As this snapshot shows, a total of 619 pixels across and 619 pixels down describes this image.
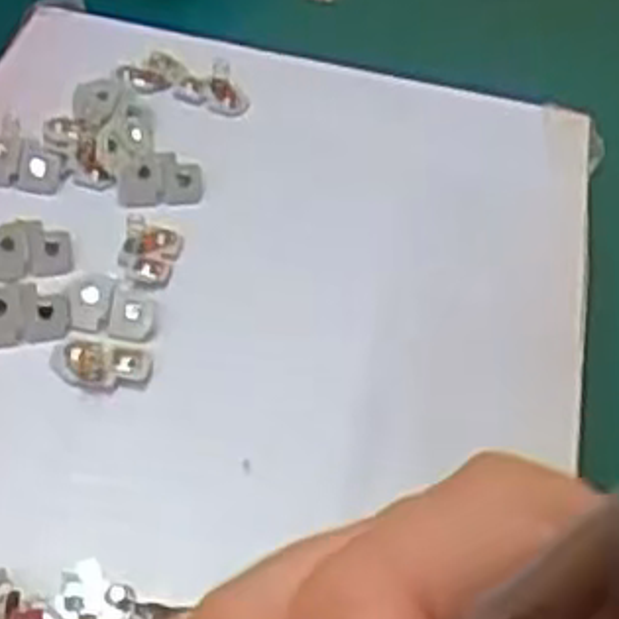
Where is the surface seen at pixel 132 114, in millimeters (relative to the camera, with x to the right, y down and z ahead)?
(-58, -64, 413)

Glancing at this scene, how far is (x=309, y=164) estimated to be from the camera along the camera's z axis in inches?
16.03

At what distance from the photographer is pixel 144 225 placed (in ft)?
1.221

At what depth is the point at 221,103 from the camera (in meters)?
0.433

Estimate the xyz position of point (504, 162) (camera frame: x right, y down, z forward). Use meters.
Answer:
(0.065, -0.050, 0.438)

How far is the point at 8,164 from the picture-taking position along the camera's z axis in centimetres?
38.5

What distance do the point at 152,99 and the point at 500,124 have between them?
121 millimetres

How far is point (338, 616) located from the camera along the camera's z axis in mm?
166

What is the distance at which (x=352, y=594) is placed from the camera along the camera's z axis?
0.551 feet

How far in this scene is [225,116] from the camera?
1.392 feet

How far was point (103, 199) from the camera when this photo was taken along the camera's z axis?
38.9 centimetres

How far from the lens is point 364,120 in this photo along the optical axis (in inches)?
16.62

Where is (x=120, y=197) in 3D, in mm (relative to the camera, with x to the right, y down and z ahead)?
(-58, -35, 389)

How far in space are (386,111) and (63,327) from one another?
148mm
